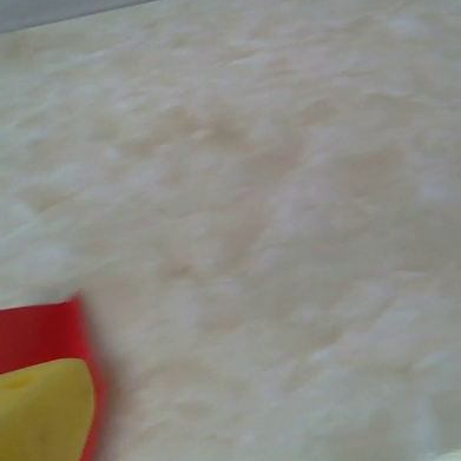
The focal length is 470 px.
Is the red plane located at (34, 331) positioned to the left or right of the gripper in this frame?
My answer: left.

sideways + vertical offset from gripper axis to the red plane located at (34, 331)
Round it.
Move 17 cm to the left and 14 cm down.

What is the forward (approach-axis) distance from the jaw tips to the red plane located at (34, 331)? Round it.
That'd be 17 cm.

